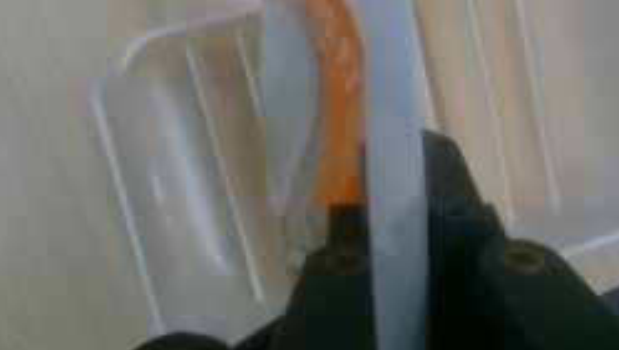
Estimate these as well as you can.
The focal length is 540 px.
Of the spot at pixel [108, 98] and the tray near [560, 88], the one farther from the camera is the tray near [560, 88].
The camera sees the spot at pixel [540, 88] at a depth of 29 cm.
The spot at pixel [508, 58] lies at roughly 29 cm from the camera.
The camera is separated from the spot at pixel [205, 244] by 32 cm.
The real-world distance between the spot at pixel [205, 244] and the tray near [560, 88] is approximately 22 cm.
